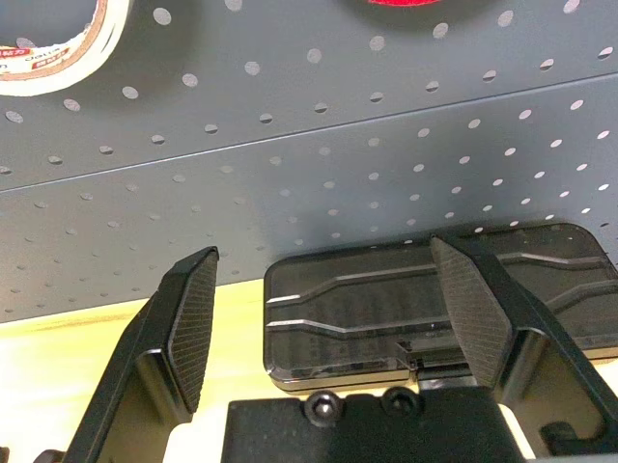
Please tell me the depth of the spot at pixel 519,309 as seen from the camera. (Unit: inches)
about 3.3 in
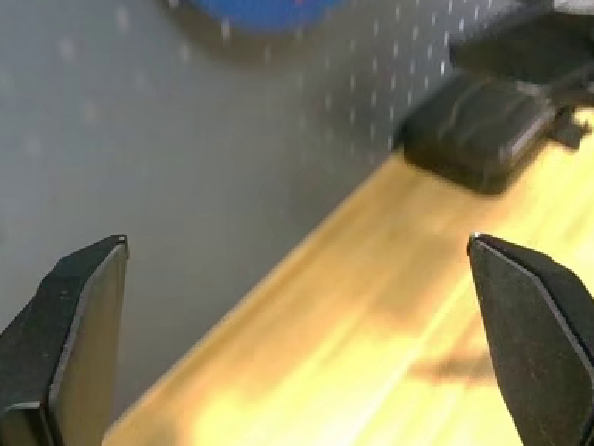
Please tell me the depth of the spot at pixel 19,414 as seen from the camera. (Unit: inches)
about 3.1 in
